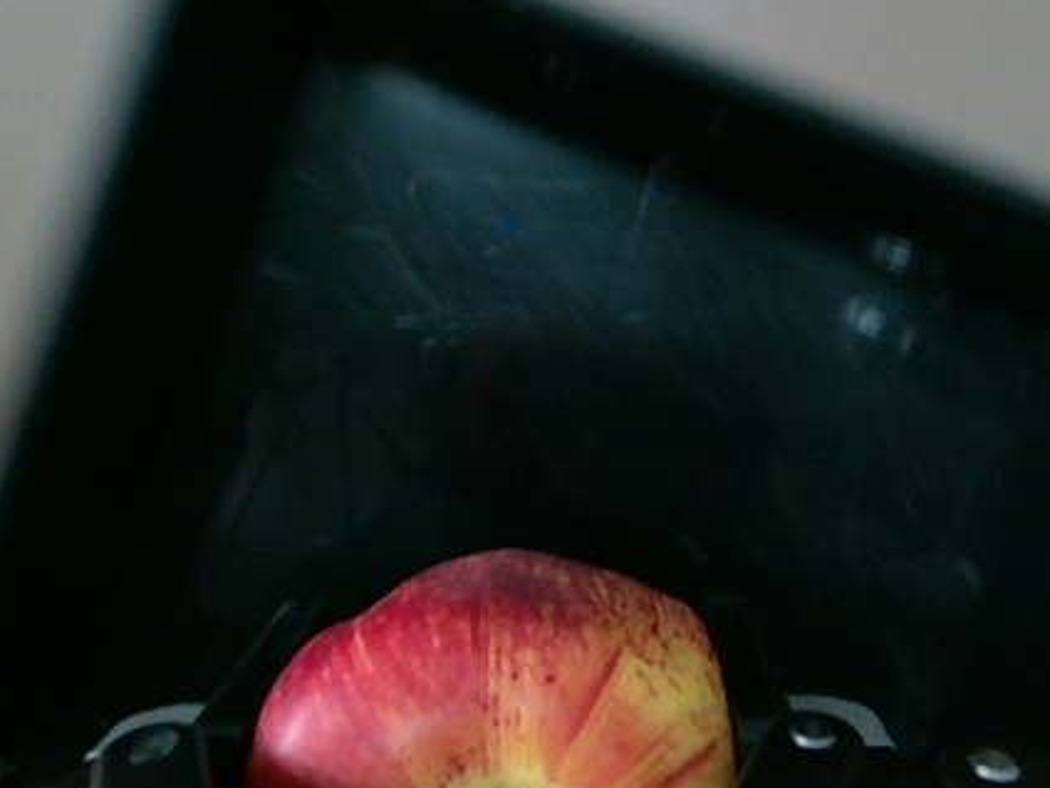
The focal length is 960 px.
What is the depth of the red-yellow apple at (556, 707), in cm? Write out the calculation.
Actual size: about 6.2 cm
Edges: (261, 707), (731, 707)
Size in pixels = 731 - 261 = 470 px
Distance from the camera = focal length * actual size / size in pixels = 960 * 6.2 / 470 = 12.7 cm
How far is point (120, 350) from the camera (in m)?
0.231
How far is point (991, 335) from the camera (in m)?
0.284
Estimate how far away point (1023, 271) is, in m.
0.259
